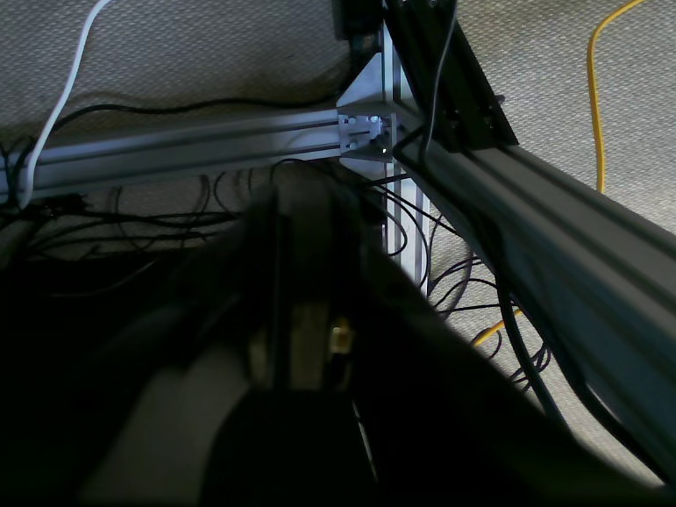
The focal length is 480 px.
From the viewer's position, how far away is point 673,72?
2.587 feet

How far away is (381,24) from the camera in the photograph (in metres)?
0.619

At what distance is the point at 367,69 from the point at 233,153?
0.212 m

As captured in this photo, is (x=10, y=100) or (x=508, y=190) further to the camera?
(x=10, y=100)

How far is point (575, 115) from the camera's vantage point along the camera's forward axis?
0.802 meters

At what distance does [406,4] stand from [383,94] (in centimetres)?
11.8

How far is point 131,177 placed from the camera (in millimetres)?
639

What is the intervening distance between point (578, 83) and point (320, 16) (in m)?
0.427

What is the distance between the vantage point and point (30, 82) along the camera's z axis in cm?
62.8

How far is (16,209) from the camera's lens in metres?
0.679

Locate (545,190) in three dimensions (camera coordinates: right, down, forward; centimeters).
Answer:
(15.8, -4.8, 37.9)

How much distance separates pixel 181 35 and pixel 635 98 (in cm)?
71.3

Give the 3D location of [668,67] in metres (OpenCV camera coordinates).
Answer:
(0.517, -0.294, 0.785)

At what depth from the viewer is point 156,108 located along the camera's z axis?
0.670m

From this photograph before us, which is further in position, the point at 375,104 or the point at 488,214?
the point at 375,104

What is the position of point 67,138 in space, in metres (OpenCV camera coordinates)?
(-0.384, -0.164, 0.642)

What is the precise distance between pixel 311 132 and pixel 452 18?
0.742ft

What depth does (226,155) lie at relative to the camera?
2.129 ft

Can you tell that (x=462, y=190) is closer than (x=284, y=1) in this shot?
Yes

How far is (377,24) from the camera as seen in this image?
628 millimetres

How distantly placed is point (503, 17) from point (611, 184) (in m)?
0.356
